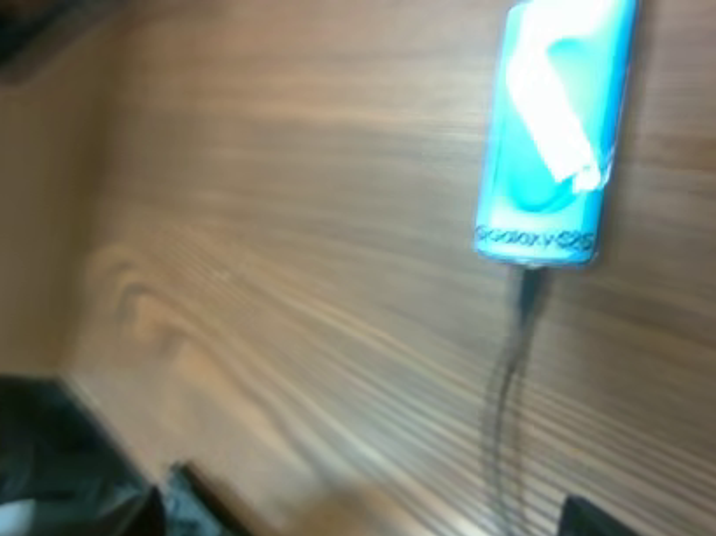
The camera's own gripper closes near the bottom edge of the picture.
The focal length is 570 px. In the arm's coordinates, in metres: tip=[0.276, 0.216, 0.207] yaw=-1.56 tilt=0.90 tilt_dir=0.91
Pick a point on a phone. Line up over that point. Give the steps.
Phone: pixel (566, 46)
Spot straight below the gripper: (708, 422)
Error right in the picture ~ -0.057 m
Error up in the picture ~ 0.192 m
Picture right, in the arm's axes = (cos(yaw), sin(yaw)) = (cos(-1.56), sin(-1.56)) = (0.011, -1.000)
Picture up, in the arm's axes = (-sin(yaw), cos(yaw)) = (1.000, 0.011)
Move = error right * picture right + error up * picture up = -0.057 * (0.011, -1.000) + 0.192 * (1.000, 0.011) = (0.191, 0.059) m
New position = tip + move = (0.276, 0.216) + (0.191, 0.059) = (0.467, 0.275) m
Length of the move = sqrt(0.191**2 + 0.059**2) = 0.200 m
Lined up before moving (within 0.02 m)? 0.200 >= 0.02, so no
